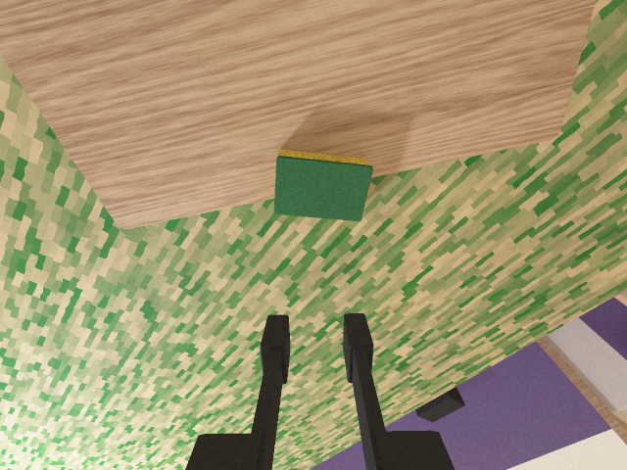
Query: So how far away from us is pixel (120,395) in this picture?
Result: 59.5 cm
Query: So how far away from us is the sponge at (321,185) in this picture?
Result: 32.3 cm
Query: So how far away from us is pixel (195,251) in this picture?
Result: 40.6 cm
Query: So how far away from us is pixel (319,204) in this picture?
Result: 33.6 cm
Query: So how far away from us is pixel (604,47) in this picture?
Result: 29.2 cm
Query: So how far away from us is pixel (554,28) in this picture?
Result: 28.1 cm
